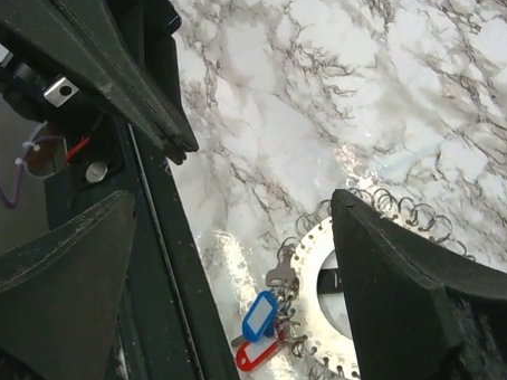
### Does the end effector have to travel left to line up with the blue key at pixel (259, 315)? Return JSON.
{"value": false}

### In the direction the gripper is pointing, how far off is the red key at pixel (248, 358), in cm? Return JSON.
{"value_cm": 1.6}

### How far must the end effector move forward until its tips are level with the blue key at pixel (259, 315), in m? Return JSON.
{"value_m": 0.043}

